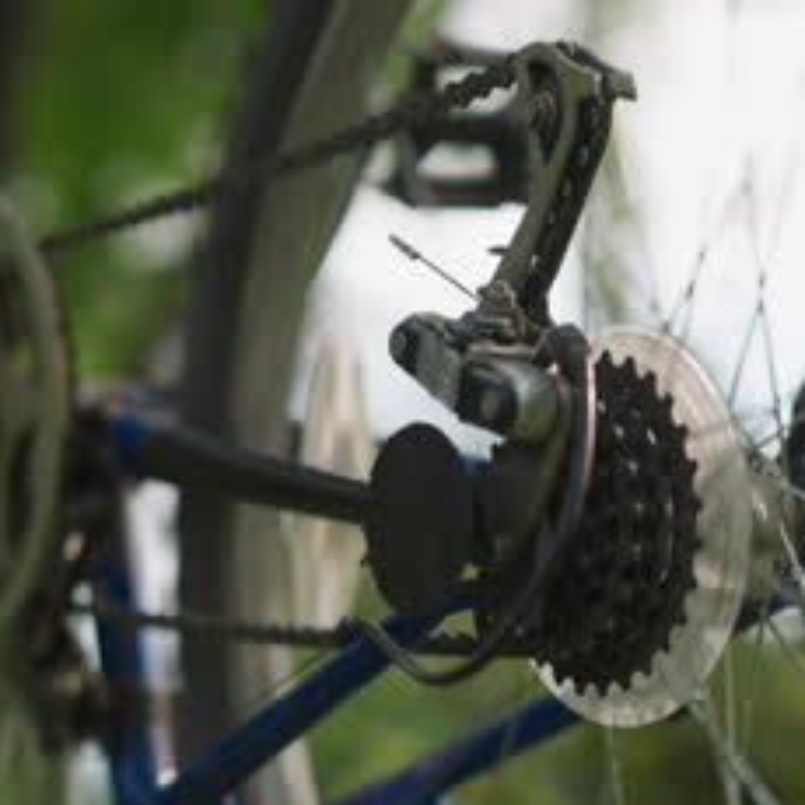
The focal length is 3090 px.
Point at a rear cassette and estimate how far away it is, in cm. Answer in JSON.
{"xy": [652, 540], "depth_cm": 101.2}
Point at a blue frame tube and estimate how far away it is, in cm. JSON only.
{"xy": [260, 740], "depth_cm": 115.8}
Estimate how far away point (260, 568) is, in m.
1.339
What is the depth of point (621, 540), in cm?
100.8
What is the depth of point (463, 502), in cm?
104.0
